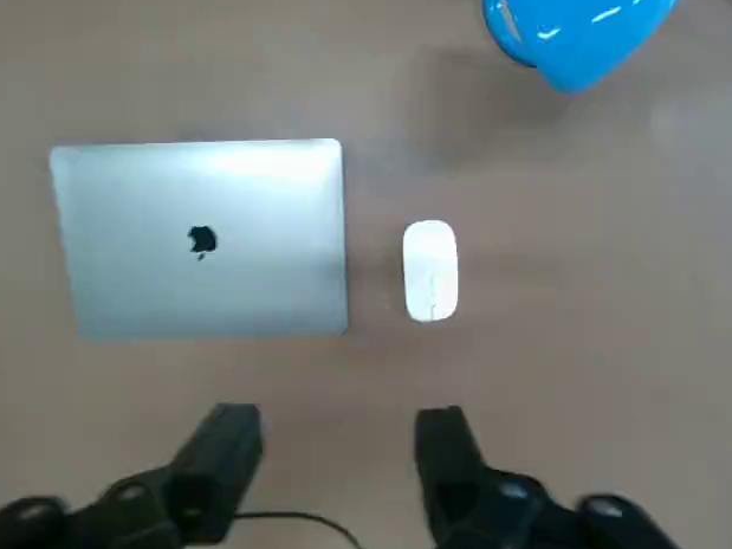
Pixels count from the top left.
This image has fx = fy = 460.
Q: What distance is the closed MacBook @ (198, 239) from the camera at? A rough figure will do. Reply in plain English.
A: Looking through the camera, the closed MacBook @ (198, 239) is about 19 inches away.
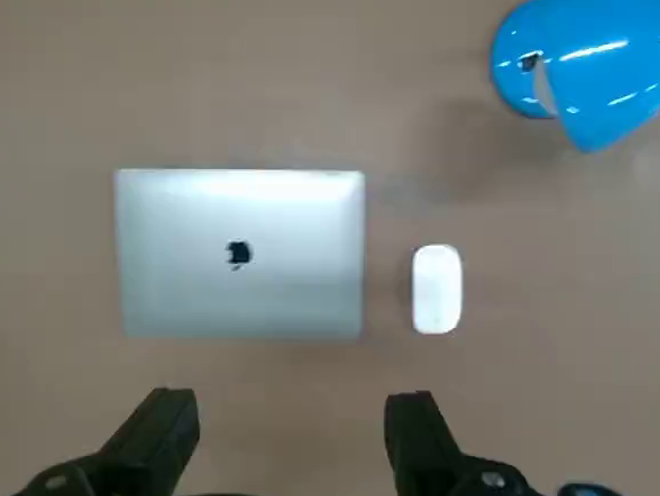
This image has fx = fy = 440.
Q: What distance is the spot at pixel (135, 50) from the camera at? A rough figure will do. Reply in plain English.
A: Looking through the camera, the spot at pixel (135, 50) is about 21 inches away.
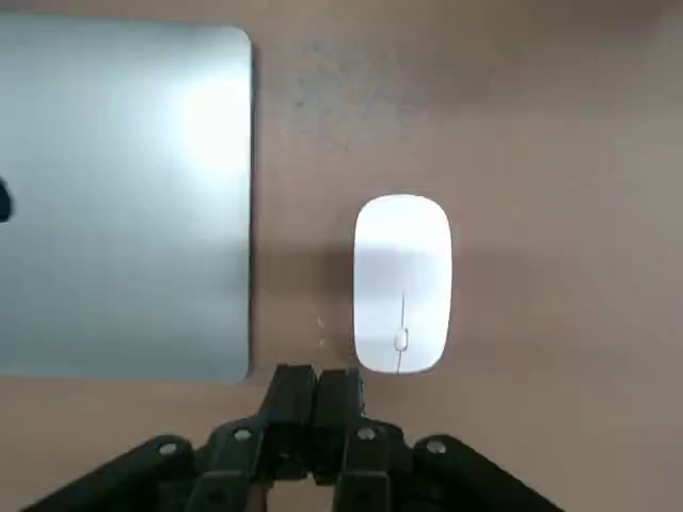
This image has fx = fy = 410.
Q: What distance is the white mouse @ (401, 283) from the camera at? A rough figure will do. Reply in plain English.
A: Looking through the camera, the white mouse @ (401, 283) is about 10 inches away.
